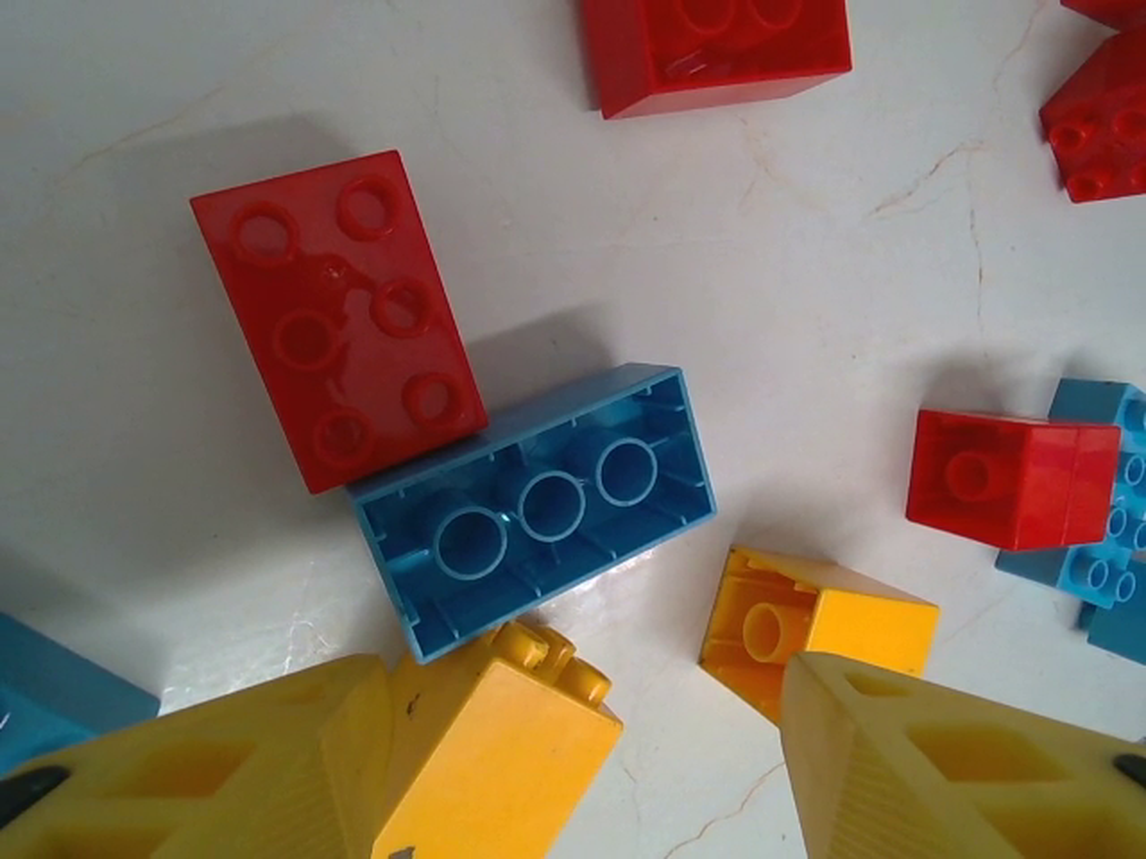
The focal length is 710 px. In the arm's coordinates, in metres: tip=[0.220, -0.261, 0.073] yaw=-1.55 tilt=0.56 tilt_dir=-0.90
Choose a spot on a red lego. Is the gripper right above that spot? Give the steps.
Red lego: at (324, 258)
Going straight down, the gripper lands at: (500, 608)
Error right in the image ≈ -0.026 m
Error up in the image ≈ 0.060 m
Image right, in the arm's axes = (cos(yaw), sin(yaw)) = (cos(-1.55), sin(-1.55)) = (0.021, -1.000)
Image up, in the arm's axes = (-sin(yaw), cos(yaw)) = (1.000, 0.021)
Move = error right * image right + error up * image up = -0.026 * (0.021, -1.000) + 0.060 * (1.000, 0.021) = (0.059, 0.027) m
Target = tip + move = (0.220, -0.261) + (0.059, 0.027) = (0.279, -0.234) m
Distance to move = sqrt(0.059^2 + 0.027^2) = 0.065 m
Lined up (within 0.02 m)? 0.065 >= 0.02, so no
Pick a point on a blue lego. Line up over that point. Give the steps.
Blue lego: at (579, 478)
Going straight down, the gripper lands at: (500, 608)
Error right in the image ≈ 0.017 m
Error up in the image ≈ 0.021 m
Image right, in the arm's axes = (cos(yaw), sin(yaw)) = (cos(-1.55), sin(-1.55)) = (0.021, -1.000)
Image up, in the arm's axes = (-sin(yaw), cos(yaw)) = (1.000, 0.021)
Move = error right * image right + error up * image up = 0.017 * (0.021, -1.000) + 0.021 * (1.000, 0.021) = (0.021, -0.017) m
Target = tip + move = (0.220, -0.261) + (0.021, -0.017) = (0.241, -0.278) m
Distance to move = sqrt(0.021^2 + (-0.017)^2) = 0.027 m
Lined up before moving (within 0.02 m)? 0.027 >= 0.02, so no
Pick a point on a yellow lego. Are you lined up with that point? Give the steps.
Yellow lego: at (781, 607)
Going straight down, the gripper lands at: (500, 608)
Error right in the image ≈ 0.068 m
Error up in the image ≈ -0.014 m
Image right, in the arm's axes = (cos(yaw), sin(yaw)) = (cos(-1.55), sin(-1.55)) = (0.021, -1.000)
Image up, in the arm's axes = (-sin(yaw), cos(yaw)) = (1.000, 0.021)
Move = error right * image right + error up * image up = 0.068 * (0.021, -1.000) + (-0.014) * (1.000, 0.021) = (-0.013, -0.068) m
Target = tip + move = (0.220, -0.261) + (-0.013, -0.068) = (0.207, -0.329) m
Distance to move = sqrt((-0.013)^2 + (-0.068)^2) = 0.069 m
Lined up (within 0.02 m)? 0.069 >= 0.02, so no
